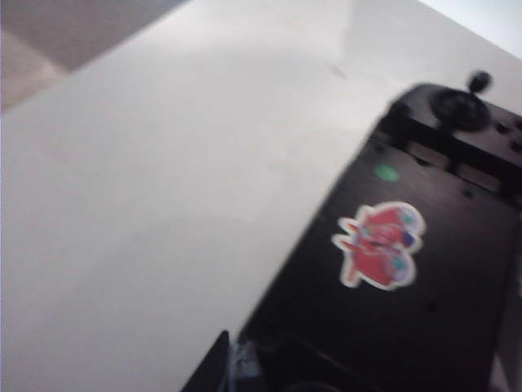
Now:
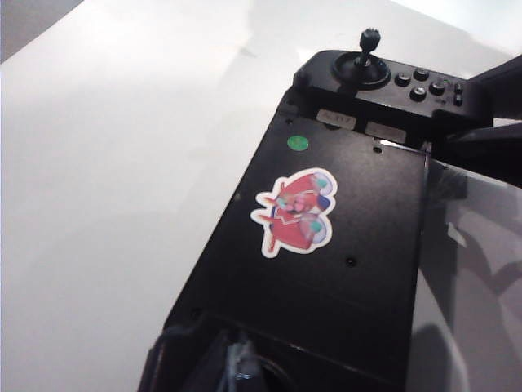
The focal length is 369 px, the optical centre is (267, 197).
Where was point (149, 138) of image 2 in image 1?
[235, 143]
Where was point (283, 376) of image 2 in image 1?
out of view
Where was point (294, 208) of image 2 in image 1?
[377, 240]
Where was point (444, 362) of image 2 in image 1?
out of view
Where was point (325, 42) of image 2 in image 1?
[417, 73]
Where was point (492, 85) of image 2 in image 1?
moved
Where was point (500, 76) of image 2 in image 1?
moved
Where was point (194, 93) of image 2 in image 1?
[282, 105]
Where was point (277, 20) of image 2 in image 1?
[370, 43]
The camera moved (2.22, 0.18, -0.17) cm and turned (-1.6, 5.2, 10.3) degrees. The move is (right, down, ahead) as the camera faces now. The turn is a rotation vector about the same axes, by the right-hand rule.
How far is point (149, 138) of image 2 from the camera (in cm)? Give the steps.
Match in image 1: (235, 143)
Lens distortion: small
Corrected for the turn = (235, 143) rotated by (1.6, -5.2, -10.3) degrees = (191, 141)
Disparity in x = 191 - 149 = 42 px
Pixels from centre = 191 - 267 = -76 px
Depth = (focal length × move right - pixels from centre × move ahead) / disparity = (369 × 2.22 - (-76) × (-0.17)) / 42 = (819.18 - 12.92) / 42 = 806.26 / 42 = 19.2 cm
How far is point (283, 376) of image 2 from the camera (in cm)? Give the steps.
Match in image 1: out of view, so can't triangulate
Depth by eye ≈ 11.0 cm
